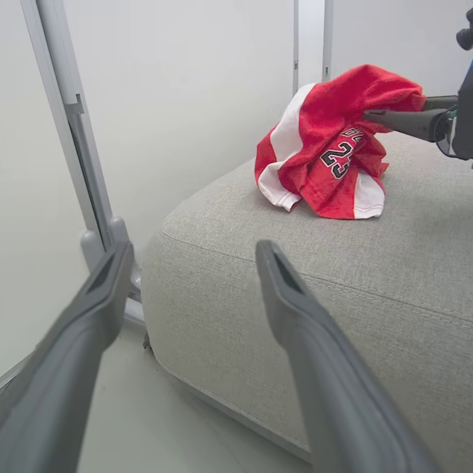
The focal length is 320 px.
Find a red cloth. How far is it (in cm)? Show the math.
Location: (322, 166)
Opposite edges: (309, 205), (363, 65)
Size in pixels = sqrt((363 - 309)**2 + (205 - 65)**2) = 150 px
True size ~ 15.1 cm
Depth = focal length * true size / size in pixels = 320 * 15.1 / 150 = 32.2 cm
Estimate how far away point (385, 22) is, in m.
1.033
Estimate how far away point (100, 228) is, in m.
0.697
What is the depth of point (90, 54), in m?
0.583
